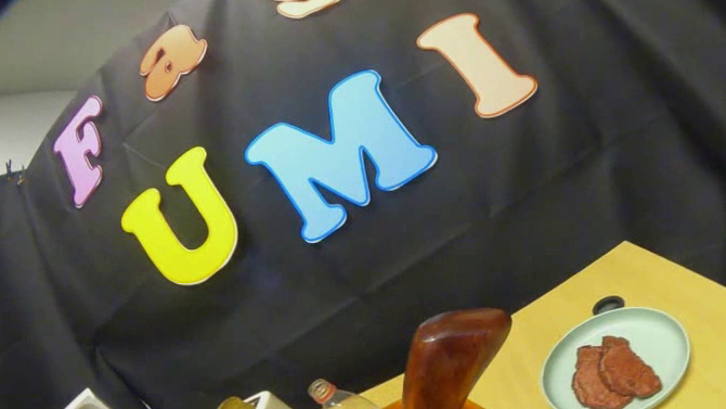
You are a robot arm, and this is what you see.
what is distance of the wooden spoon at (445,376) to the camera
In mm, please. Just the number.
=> 81
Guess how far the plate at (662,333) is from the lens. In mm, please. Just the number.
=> 296
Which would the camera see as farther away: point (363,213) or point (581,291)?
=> point (363,213)
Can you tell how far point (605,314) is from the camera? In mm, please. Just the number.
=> 394
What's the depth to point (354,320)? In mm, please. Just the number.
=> 796
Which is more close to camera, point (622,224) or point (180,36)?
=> point (622,224)
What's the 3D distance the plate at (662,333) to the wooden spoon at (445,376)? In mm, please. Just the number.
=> 440
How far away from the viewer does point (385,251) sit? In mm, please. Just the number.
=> 770
